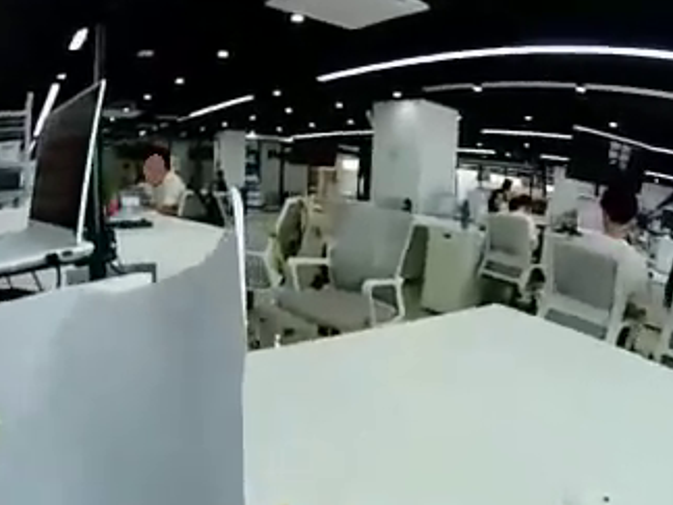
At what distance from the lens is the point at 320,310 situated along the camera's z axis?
2.079 meters

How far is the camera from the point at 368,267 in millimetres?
2413

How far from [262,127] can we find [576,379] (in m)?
5.427

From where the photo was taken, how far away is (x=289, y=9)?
10.423 ft

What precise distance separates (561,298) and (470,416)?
6.446 feet

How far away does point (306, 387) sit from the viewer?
504 millimetres

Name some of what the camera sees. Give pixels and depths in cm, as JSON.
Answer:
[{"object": "white table", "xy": [514, 441], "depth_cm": 41.8}]

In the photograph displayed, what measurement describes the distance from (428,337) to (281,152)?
5.170 meters

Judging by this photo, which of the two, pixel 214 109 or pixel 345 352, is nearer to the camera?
pixel 345 352

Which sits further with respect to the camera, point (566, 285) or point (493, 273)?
point (493, 273)

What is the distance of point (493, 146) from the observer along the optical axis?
20.358 feet

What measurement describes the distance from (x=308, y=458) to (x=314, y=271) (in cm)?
210.1

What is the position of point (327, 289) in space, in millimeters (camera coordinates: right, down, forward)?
(-53, 213, 2501)

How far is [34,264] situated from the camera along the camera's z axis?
0.486 meters

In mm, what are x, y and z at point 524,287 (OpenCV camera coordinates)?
(1512, 226, 3259)

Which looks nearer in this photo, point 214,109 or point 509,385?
point 509,385

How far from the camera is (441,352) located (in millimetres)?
673

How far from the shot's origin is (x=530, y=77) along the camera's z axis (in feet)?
15.816
